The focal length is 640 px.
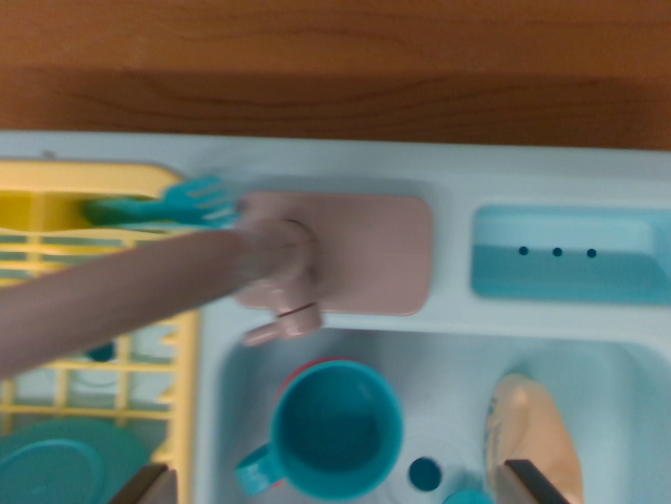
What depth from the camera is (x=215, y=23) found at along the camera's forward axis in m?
0.377

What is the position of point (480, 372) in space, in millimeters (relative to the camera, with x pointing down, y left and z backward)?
(60, -74, -338)

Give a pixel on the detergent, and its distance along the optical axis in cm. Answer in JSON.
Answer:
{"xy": [529, 425], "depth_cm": 27.1}

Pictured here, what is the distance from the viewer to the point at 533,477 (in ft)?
0.430

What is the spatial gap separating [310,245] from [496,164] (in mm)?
89

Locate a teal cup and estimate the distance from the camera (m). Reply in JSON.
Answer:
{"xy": [336, 428], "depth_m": 0.321}

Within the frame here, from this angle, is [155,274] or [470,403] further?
[470,403]

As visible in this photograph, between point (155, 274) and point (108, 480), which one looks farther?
point (108, 480)

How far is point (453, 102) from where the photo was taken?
0.370 meters

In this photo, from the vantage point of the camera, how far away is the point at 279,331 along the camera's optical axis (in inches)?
9.18

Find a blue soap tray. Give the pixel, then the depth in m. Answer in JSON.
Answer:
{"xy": [572, 257], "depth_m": 0.313}

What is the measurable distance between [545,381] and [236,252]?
234 mm

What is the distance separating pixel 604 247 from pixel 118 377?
10.10 inches

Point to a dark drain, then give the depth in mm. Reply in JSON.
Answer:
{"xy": [425, 473], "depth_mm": 342}

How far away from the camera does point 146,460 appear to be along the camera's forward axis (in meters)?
0.317

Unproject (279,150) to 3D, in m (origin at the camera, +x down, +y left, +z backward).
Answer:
(-0.046, 0.026, -0.272)

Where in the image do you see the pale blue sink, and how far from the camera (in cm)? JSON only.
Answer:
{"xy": [461, 368], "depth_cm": 33.9}

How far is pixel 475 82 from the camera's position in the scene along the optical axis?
0.369m

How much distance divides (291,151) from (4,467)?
0.653ft

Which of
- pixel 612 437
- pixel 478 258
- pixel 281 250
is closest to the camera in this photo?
pixel 281 250

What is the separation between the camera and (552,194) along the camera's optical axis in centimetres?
27.3

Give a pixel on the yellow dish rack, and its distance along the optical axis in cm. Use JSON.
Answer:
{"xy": [189, 356], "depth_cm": 27.6}

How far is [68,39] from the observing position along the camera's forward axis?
0.384 m
